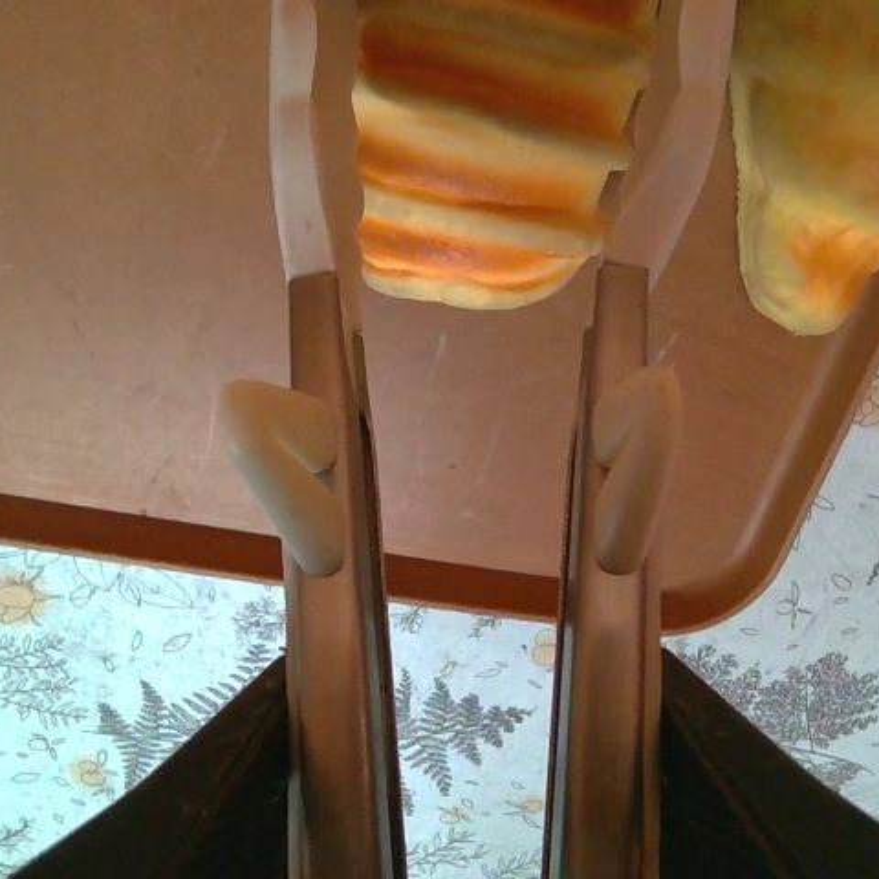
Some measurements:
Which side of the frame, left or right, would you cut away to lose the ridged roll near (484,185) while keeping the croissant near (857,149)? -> Left.
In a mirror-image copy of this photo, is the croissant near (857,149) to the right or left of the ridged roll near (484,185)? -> Left.
